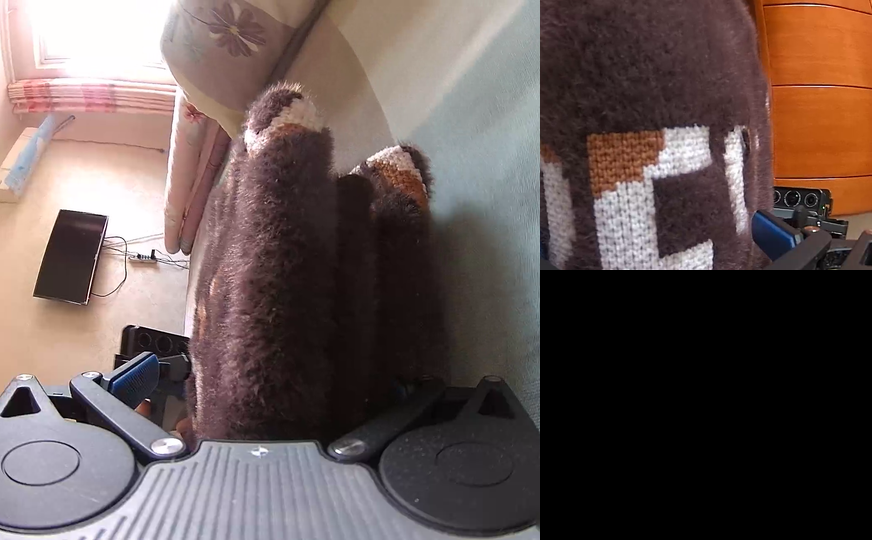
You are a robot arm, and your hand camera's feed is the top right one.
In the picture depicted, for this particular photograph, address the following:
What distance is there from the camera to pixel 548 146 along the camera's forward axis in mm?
100

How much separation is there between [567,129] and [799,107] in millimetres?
627

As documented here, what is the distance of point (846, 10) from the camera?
0.658 meters

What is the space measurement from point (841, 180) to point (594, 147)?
682 millimetres

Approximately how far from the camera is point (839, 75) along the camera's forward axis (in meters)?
0.655

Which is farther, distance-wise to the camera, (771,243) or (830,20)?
(830,20)

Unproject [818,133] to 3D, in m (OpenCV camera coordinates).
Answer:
(0.277, -0.005, 0.655)

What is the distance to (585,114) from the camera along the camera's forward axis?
0.102 m

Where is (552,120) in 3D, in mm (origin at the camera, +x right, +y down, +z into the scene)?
(-60, -6, 100)

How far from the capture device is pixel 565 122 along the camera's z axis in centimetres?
10.0

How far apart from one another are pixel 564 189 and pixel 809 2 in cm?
74.9

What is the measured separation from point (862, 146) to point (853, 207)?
15.8cm

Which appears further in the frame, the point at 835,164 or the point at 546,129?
the point at 835,164

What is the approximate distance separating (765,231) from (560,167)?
9.4cm

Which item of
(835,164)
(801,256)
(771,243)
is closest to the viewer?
(801,256)

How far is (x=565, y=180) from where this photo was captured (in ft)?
0.329

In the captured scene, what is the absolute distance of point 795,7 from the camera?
660mm

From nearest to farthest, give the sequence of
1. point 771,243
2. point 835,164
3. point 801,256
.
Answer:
point 801,256 → point 771,243 → point 835,164

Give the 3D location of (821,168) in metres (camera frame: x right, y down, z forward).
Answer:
(0.286, 0.081, 0.655)

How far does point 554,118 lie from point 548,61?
24 mm

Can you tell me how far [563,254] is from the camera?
0.323 ft

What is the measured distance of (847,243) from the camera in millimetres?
93
